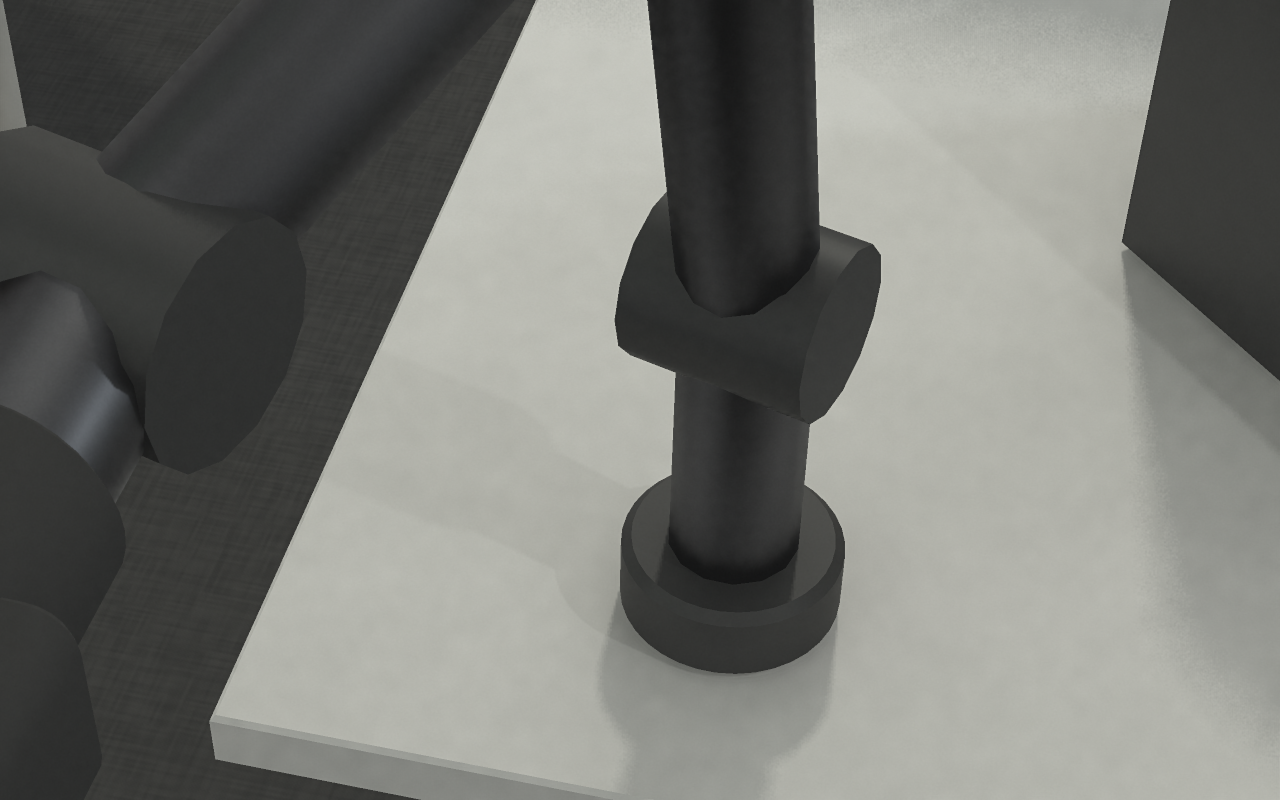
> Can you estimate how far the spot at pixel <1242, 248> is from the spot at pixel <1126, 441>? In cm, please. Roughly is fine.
10
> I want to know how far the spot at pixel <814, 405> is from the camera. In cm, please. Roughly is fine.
86
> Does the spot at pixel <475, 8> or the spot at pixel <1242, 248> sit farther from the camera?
spot at pixel <1242, 248>
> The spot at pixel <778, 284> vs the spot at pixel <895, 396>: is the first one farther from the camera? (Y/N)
N
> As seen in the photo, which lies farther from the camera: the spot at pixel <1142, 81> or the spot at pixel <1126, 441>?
spot at pixel <1142, 81>
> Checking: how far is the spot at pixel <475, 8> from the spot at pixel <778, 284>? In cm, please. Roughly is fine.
24
